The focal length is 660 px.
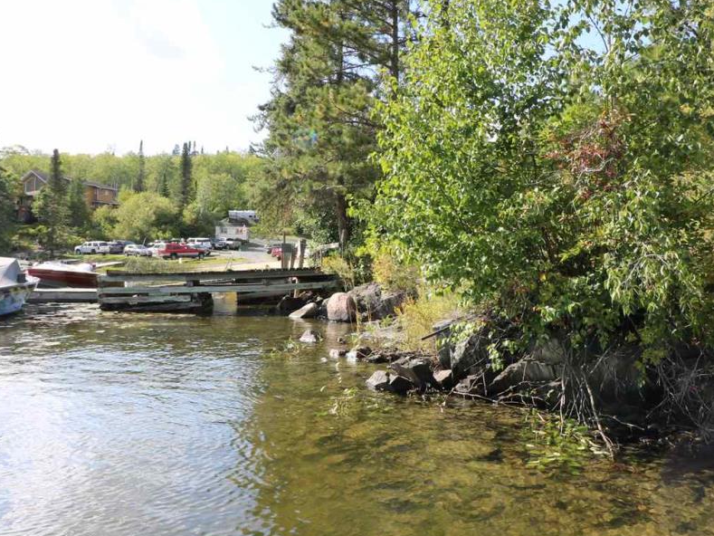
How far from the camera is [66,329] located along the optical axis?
23.0 meters

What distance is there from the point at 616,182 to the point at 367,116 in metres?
15.3

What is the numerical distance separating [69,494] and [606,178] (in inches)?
317

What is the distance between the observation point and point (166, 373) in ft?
50.2

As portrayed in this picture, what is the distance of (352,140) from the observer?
910 inches

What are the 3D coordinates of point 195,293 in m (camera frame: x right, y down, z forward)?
(-6.34, 0.99, 27.52)

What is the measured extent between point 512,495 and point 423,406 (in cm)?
400

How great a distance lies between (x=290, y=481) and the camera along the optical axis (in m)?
8.35

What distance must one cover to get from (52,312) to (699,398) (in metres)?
24.9

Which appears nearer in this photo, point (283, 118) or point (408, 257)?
point (408, 257)

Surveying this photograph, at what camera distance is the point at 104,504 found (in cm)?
788

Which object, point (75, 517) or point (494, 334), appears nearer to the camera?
point (75, 517)

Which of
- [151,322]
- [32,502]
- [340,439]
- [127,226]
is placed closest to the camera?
[32,502]

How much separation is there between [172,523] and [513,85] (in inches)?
307

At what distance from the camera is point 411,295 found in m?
18.2

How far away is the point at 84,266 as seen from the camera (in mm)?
34526

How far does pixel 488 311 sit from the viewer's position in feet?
36.6

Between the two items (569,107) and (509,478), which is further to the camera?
(569,107)

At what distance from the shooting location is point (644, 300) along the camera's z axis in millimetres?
8253

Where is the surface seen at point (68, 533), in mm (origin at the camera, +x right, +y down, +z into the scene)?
(-2848, 2651, 7117)

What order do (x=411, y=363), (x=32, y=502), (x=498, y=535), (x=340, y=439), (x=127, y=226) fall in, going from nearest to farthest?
1. (x=498, y=535)
2. (x=32, y=502)
3. (x=340, y=439)
4. (x=411, y=363)
5. (x=127, y=226)

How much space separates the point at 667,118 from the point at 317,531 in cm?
725

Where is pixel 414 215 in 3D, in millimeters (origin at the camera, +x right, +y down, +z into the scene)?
(981, -861, 10755)
